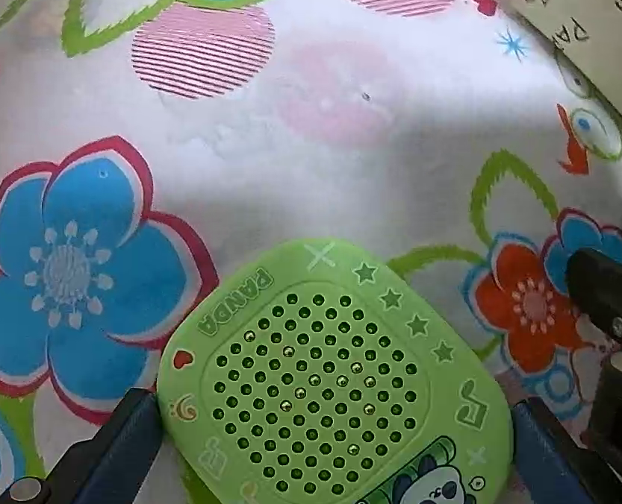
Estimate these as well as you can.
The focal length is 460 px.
<question>From where the camera sits, does the spot at [210, 311] lie nearer than the flowered counter at [254, 122]? Return a boolean.</question>
<answer>True</answer>
<question>For the log: distance between the flowered counter at [254, 122] and the green speaker at [337, 417]? I need it in cm. Round it. Digits only.</question>
<answer>9</answer>
<question>Which is the closer of the two, the spot at [80, 118] or the green speaker at [337, 417]?</question>
<answer>green speaker at [337, 417]</answer>
<question>Please report the distance between the lens and the spot at [351, 410]. I need it in cm. Round it. Digits only.</question>
<answer>11</answer>
<question>Checking: how far is the spot at [316, 157] from my camera right now? I need it in cm. Round it. Digits only.</question>
<answer>14</answer>
<question>Estimate the distance from the camera to the spot at [470, 384]. I need it in cm. Round it. Digits only.</question>
<answer>11</answer>
<question>How far off is the spot at [86, 461] from whoever took this picture? I need it in cm. Round it. Digits only.</question>
<answer>8</answer>
